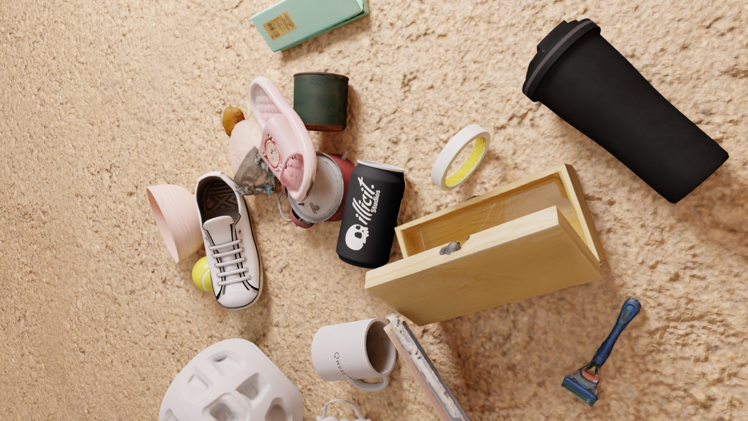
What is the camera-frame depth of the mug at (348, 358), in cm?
80.4
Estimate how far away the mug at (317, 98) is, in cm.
83.4
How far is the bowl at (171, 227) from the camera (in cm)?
99.1
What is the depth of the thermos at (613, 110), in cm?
59.3
